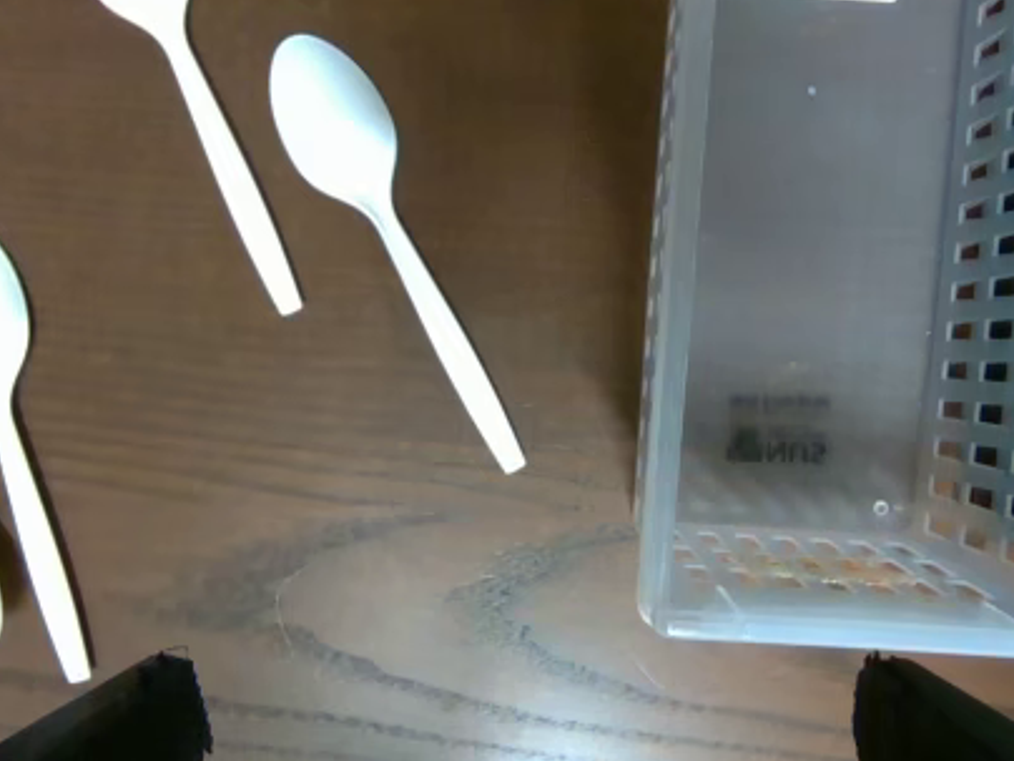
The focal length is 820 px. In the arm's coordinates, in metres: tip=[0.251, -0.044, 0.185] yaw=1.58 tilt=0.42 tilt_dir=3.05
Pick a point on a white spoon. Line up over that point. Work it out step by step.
White spoon: pixel (332, 121)
Going straight down, the gripper lands at: (492, 484)
Gap right in the image ≈ -0.057 m
Gap up in the image ≈ 0.126 m
Image right, in the arm's axes = (cos(yaw), sin(yaw)) = (cos(1.58), sin(1.58)) = (-0.009, 1.000)
Image up, in the arm's axes = (-sin(yaw), cos(yaw)) = (-1.000, -0.009)
Move = gap right × image right + gap up × image up = -0.057 × (-0.009, 1.000) + 0.126 × (-1.000, -0.009) = (-0.125, -0.058) m
Goal = tip + move = (0.251, -0.044) + (-0.125, -0.058) = (0.126, -0.102) m
Distance to move = √((-0.125)² + (-0.058)²) = 0.138 m
Lined up to begin with (within 0.02 m)? 0.138 ≥ 0.02, so no
